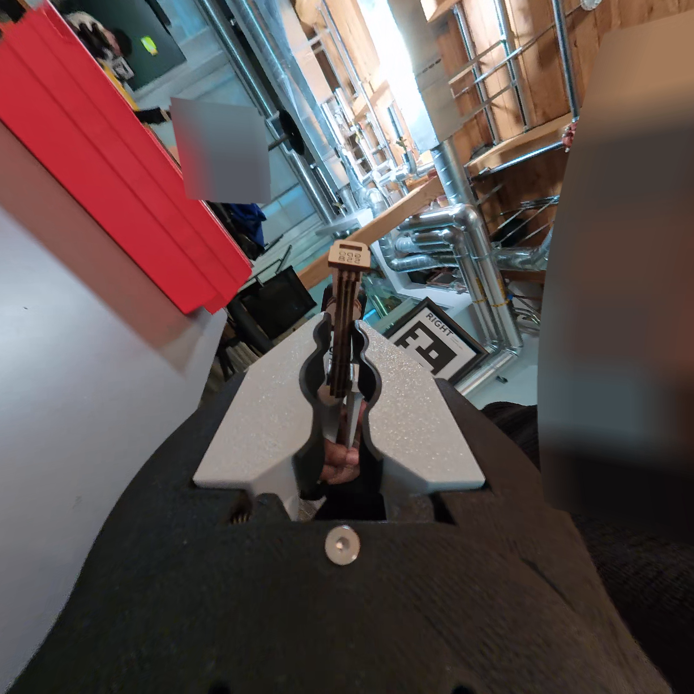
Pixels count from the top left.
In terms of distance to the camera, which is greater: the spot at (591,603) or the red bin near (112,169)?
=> the red bin near (112,169)
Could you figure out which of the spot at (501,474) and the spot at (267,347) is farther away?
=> the spot at (267,347)
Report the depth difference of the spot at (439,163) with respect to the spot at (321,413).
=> 91.0 inches
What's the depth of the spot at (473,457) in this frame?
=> 2.7 inches
